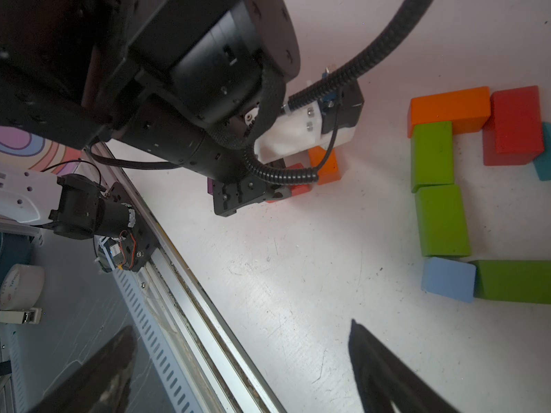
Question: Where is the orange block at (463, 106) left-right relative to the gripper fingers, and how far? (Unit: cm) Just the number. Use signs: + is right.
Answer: 21.3

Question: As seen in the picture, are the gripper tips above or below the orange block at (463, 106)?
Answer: below

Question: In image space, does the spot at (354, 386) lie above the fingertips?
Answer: no

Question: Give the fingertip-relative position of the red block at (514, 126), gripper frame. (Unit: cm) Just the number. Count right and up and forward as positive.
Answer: [23.9, 5.4, 15.5]

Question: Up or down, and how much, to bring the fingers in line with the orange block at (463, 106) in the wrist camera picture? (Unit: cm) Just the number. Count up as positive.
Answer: 6.8

